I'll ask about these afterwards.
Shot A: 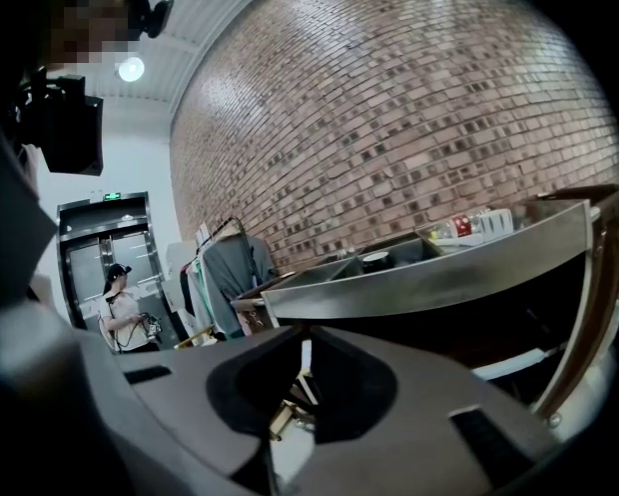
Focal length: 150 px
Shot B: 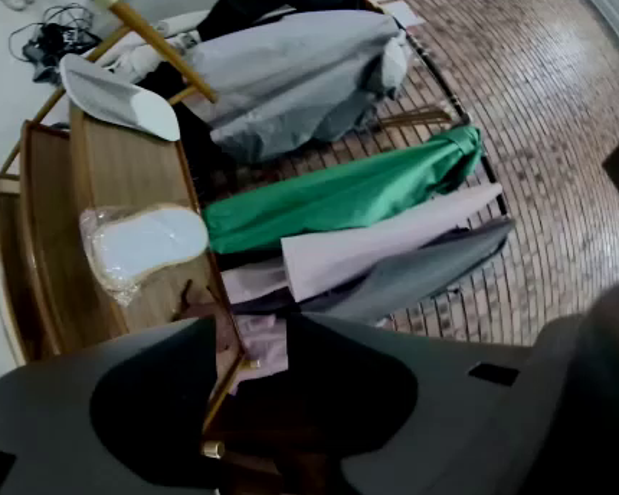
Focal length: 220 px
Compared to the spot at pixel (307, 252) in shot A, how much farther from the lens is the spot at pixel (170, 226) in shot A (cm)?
Around 136.7 centimetres deeper.
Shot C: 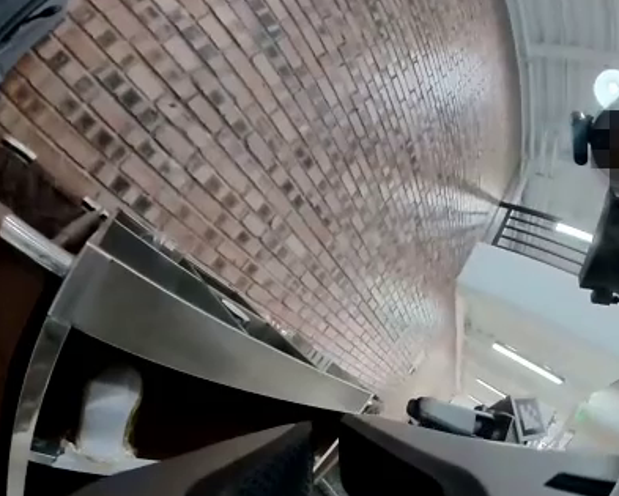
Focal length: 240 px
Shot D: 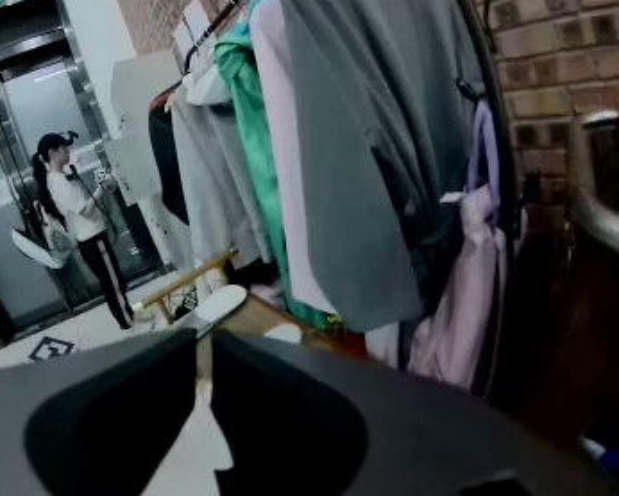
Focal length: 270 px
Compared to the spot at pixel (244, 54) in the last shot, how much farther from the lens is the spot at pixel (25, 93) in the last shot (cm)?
Something like 82.1 centimetres.
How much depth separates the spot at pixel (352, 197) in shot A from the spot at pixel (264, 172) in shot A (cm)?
Just about 25.2 centimetres.
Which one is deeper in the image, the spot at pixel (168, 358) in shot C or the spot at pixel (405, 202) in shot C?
That would be the spot at pixel (405, 202) in shot C.
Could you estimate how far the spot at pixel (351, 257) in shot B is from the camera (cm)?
38.3 centimetres or so.
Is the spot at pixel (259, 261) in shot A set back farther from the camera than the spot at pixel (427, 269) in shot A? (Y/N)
Y
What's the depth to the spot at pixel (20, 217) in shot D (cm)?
Depth: 149.6 centimetres.
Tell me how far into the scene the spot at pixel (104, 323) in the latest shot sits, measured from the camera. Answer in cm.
Roughly 195.3 centimetres.
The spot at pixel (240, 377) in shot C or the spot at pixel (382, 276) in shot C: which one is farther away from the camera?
The spot at pixel (382, 276) in shot C, by depth.
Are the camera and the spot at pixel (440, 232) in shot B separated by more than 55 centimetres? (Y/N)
N
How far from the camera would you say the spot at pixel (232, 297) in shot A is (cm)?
I'd say 77.8 centimetres.
